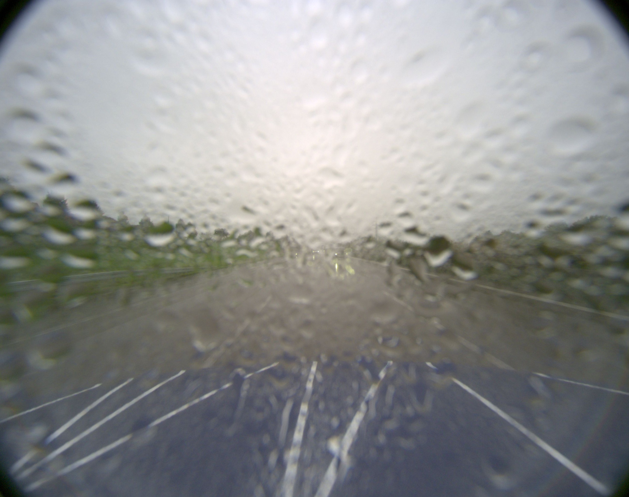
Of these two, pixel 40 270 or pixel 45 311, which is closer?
pixel 45 311

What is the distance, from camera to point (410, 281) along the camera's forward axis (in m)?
10.3

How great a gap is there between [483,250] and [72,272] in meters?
22.0

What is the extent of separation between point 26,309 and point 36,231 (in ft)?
102

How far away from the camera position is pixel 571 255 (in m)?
7.16

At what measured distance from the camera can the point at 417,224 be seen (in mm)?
2468

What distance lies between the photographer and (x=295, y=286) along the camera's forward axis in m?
9.36

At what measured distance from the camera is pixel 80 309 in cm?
682

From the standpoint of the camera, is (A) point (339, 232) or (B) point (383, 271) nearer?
(A) point (339, 232)

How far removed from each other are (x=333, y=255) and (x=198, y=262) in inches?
735

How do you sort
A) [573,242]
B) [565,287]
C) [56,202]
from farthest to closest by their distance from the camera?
[56,202], [573,242], [565,287]

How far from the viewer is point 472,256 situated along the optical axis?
10.6 meters

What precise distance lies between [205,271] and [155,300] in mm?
9623

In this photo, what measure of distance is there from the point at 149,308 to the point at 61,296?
6584 millimetres

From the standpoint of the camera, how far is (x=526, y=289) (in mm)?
7116

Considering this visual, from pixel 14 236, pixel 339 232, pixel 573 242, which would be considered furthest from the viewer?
pixel 14 236

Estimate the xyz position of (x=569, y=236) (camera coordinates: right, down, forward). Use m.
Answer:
(8.47, -0.47, 7.36)

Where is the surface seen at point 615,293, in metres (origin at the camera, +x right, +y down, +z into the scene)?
(6.99, 0.99, 5.16)

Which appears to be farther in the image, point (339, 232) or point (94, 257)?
point (94, 257)

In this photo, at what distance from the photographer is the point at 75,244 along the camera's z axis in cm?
2850

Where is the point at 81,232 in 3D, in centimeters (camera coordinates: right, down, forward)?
(-3462, -267, 3266)

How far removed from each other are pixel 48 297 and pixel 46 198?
3412 cm

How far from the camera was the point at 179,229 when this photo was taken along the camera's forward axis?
55.1 meters
